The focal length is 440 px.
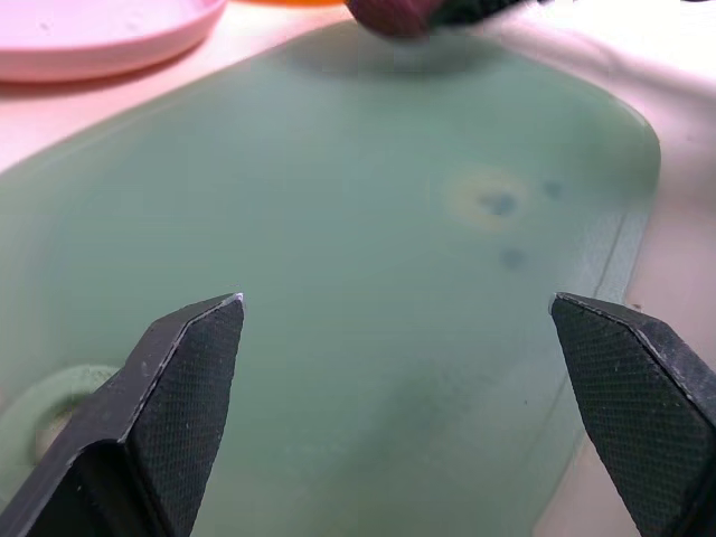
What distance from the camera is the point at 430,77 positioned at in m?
0.25

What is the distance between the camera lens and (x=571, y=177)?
21.0 centimetres

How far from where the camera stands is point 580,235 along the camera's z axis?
18.4 centimetres

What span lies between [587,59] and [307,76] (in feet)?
0.67

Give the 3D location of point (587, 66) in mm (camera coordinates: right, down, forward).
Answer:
(158, -140, 300)

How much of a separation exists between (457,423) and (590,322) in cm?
5.5

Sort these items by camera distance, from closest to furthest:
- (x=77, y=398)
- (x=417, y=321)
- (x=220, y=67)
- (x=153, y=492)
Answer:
(x=153, y=492), (x=77, y=398), (x=417, y=321), (x=220, y=67)

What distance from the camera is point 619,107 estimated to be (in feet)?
0.86

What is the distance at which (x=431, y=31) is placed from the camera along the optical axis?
22.6 cm

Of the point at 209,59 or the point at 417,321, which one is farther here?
the point at 209,59

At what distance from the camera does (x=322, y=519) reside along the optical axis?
0.10 meters

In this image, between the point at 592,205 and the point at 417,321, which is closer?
the point at 417,321

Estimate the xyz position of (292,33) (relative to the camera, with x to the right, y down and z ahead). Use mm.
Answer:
(-41, -151, 277)

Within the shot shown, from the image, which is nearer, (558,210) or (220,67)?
(558,210)

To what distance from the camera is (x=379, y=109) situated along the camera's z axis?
22.6cm

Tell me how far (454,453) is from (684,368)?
69 millimetres

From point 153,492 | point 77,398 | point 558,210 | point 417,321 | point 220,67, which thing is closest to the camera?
point 153,492

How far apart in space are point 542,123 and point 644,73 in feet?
0.45

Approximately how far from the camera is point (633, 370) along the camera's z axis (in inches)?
2.82

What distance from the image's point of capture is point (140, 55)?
0.21 m

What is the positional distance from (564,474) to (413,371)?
49mm

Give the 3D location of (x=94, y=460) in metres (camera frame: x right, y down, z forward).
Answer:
(-0.033, 0.024, 0.054)

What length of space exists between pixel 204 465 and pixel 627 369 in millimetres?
73
